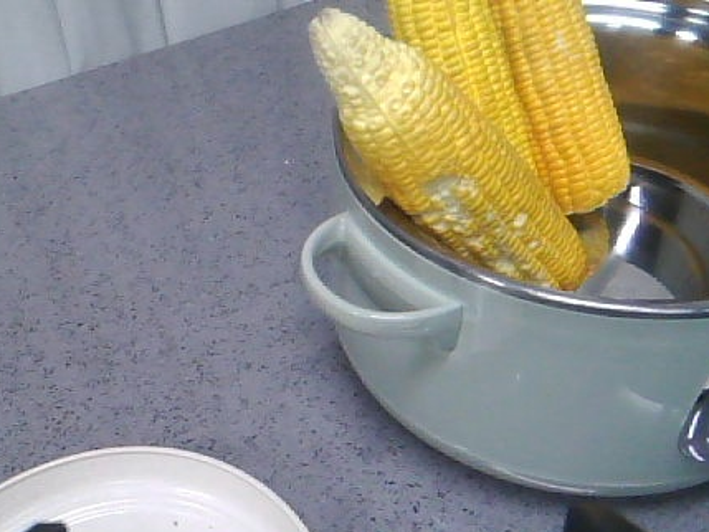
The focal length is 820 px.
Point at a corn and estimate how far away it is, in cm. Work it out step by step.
Position in the image: (447, 166)
Edges: (395, 202), (482, 115)
Apparent size = √((482 - 395)² + (202 - 115)²) = 123 px
Physical size ≈ 4.5 cm
Distance = focal length · physical size / apparent size = 820 · 4.5 / 123 = 30.0 cm
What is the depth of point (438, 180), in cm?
31.1
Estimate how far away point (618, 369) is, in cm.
29.9
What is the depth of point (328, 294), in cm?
31.1
